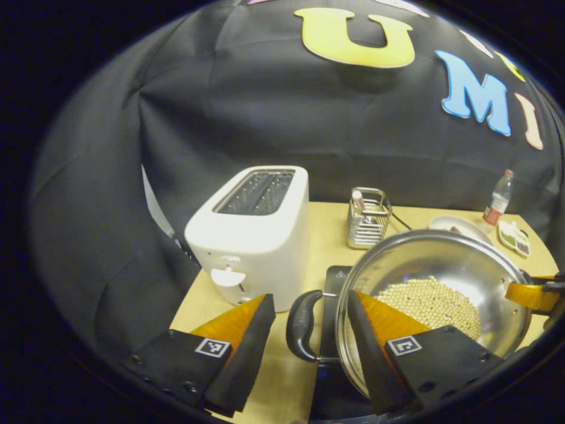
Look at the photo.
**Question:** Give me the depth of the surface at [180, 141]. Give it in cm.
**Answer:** 48.0 cm

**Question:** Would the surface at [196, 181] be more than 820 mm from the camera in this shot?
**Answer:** No

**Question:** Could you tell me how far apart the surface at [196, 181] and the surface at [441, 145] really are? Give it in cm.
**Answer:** 75.1 cm

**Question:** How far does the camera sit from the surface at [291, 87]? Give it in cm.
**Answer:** 35.4 cm

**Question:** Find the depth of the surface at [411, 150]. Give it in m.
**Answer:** 0.388 m

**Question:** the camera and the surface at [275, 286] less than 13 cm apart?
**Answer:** No

